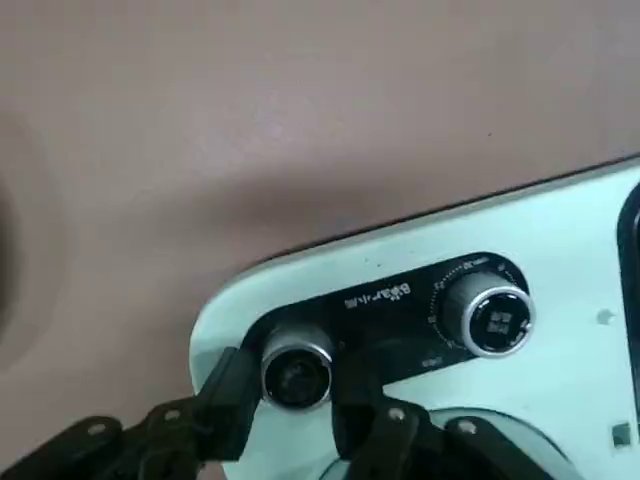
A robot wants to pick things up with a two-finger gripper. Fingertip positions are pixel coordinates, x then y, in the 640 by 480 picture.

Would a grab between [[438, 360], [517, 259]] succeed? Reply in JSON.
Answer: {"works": true}

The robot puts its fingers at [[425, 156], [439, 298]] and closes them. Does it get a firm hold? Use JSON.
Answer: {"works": false, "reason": "finger_hits_object"}

